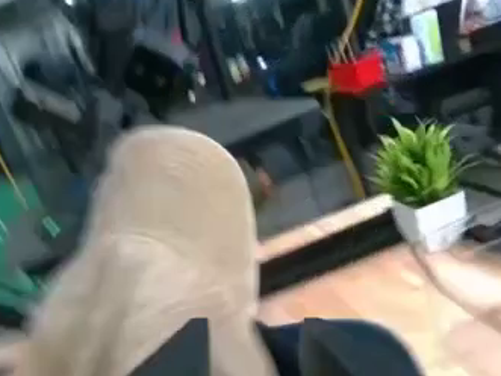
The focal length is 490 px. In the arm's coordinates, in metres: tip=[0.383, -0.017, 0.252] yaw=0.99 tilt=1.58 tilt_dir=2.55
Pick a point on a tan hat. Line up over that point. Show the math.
Tan hat: at (162, 267)
Spot straight below the gripper: below the image
Offset right in the image ≈ -0.053 m
Offset up in the image ≈ 0.165 m
Image right, in the arm's axes = (cos(yaw), sin(yaw)) = (cos(0.99), sin(0.99)) = (0.549, 0.836)
Image up, in the arm's axes = (-sin(yaw), cos(yaw)) = (-0.836, 0.549)
Move = offset right × image right + offset up × image up = -0.053 × (0.549, 0.836) + 0.165 × (-0.836, 0.549) = (-0.167, 0.046) m
New position = tip + move = (0.383, -0.017) + (-0.167, 0.046) = (0.216, 0.029) m
Length of the move = √((-0.167)² + 0.046²) = 0.173 m
Lined up before the move (within 0.02 m)? 0.173 ≥ 0.02, so no
